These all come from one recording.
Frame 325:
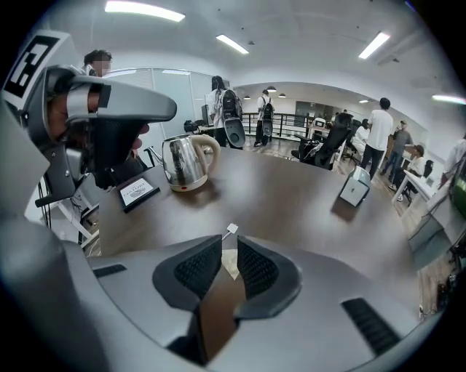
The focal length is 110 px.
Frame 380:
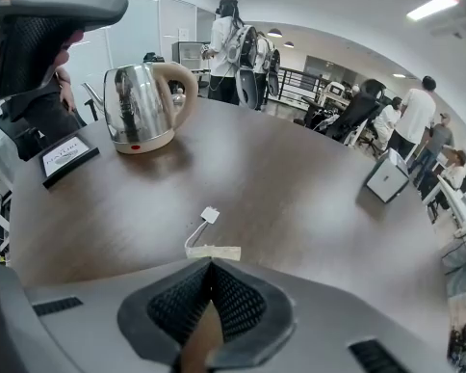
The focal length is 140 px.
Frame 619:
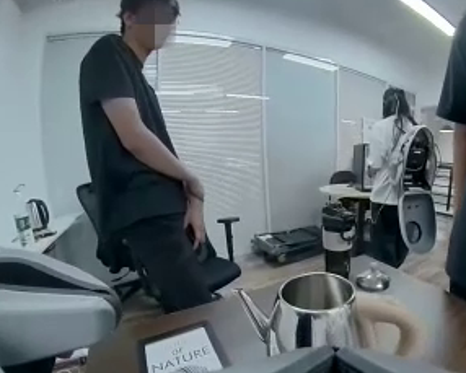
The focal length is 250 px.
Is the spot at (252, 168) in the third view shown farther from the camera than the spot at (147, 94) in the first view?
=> yep
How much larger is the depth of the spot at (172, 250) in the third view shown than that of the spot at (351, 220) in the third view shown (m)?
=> ~0.33 meters
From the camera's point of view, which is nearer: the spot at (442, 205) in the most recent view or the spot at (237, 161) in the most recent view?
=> the spot at (237, 161) in the most recent view
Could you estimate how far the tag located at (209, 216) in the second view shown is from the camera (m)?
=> ~0.19 meters
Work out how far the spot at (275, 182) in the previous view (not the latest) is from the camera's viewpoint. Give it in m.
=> ~0.26 meters
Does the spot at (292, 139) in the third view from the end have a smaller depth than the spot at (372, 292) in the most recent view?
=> nope
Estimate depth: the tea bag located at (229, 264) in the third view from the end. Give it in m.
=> ~0.17 meters
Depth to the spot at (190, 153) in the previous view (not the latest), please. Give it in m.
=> ~0.29 meters
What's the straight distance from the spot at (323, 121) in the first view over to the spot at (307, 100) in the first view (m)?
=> ~1.67 meters
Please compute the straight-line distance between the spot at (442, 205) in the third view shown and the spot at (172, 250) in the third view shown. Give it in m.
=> ~4.75 meters
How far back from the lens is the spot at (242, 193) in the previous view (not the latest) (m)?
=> ~0.23 meters
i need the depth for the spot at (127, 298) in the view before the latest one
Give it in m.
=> ~0.04 meters
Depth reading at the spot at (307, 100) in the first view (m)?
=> ~2.93 meters
